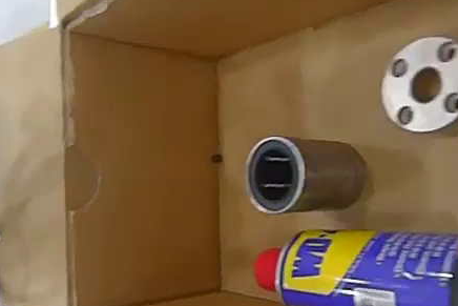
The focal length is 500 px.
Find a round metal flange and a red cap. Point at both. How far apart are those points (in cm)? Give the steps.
Round metal flange: pixel (431, 77), depth ≈ 30.2 cm
Red cap: pixel (268, 262), depth ≈ 36.9 cm
Offset in the image plane ≈ 15.2 cm
Depth offset = 36.9 - 30.2 = 6.7 cm
Total distance = sqrt(offset in the image plane^2 + depth offset^2) = sqrt(15.2^2 + 6.7^2) = 16.6 cm
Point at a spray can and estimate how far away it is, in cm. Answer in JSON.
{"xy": [356, 281], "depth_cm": 29.5}
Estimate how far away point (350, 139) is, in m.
0.369
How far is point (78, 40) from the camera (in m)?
0.389
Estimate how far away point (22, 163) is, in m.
0.433
